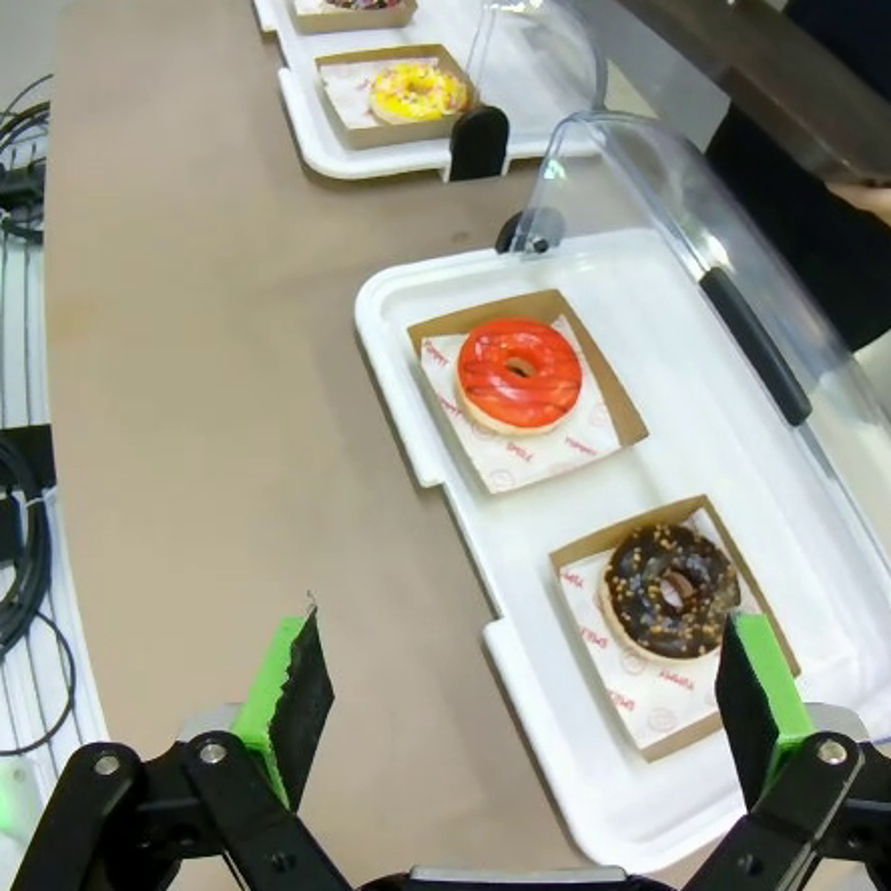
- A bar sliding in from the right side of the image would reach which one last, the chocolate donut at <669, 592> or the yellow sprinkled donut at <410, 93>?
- the yellow sprinkled donut
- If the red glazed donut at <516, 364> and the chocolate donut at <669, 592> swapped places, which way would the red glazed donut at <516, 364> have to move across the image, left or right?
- right
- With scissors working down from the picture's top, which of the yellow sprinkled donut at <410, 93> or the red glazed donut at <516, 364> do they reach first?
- the yellow sprinkled donut
